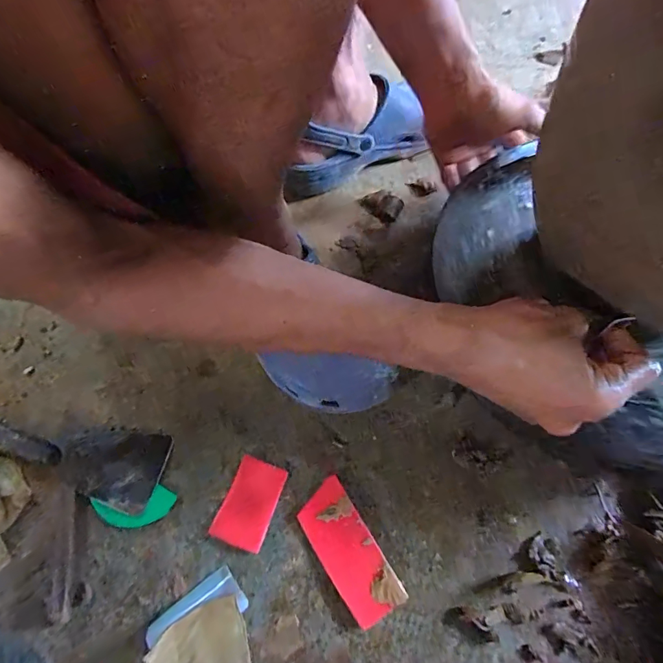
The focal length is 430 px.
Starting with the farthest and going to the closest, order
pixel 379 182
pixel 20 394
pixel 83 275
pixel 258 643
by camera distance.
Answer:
pixel 379 182 > pixel 20 394 > pixel 258 643 > pixel 83 275

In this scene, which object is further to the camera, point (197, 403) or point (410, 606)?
point (197, 403)

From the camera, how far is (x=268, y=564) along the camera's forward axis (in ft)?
1.203

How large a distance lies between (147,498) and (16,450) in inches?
5.18

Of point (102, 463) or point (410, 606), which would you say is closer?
point (410, 606)

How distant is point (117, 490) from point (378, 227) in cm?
39.5

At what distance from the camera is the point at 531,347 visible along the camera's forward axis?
25.6 centimetres

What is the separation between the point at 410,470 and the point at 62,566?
0.312 m

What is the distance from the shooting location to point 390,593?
0.351m

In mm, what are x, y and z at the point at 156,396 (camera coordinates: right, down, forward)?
(-178, 66, 440)

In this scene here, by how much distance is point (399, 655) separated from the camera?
0.337m

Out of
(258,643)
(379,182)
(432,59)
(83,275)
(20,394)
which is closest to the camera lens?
(83,275)

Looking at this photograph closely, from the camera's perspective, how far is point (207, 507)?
39.0 cm

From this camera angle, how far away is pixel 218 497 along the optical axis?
1.291 ft

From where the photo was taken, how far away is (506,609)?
1.140 ft

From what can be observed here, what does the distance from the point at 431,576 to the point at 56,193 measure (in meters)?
0.383

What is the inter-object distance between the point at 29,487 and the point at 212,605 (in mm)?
204

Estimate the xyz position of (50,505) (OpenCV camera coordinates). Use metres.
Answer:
(-0.251, 0.156, 0.387)

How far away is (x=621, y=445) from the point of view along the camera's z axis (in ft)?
1.057

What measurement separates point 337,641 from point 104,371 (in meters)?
0.334

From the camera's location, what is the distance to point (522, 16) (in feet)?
2.340

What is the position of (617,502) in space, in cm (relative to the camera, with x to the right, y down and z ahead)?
(25.0, 14.9, 37.8)
